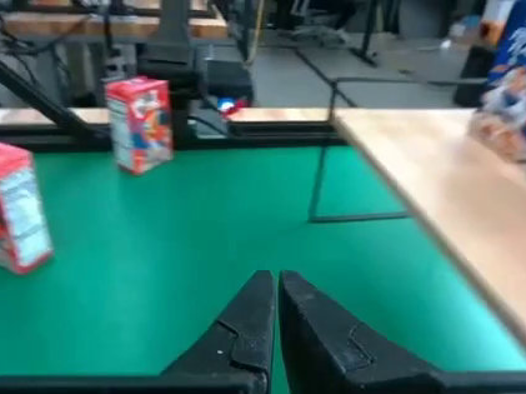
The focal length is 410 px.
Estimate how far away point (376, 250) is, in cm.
47.8
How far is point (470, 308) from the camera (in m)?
0.411
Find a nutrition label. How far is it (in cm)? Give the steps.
Position in the image: (20, 202)
Endpoints: (6, 221), (41, 212)
Size in pixels = √((41 − 6)² + (221 − 212)²) = 36 px
Physical size ≈ 3.4 cm
Distance = focal length × physical size ÷ size in pixels = 410 × 3.4 ÷ 36 = 38.7 cm
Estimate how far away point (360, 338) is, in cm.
6.8
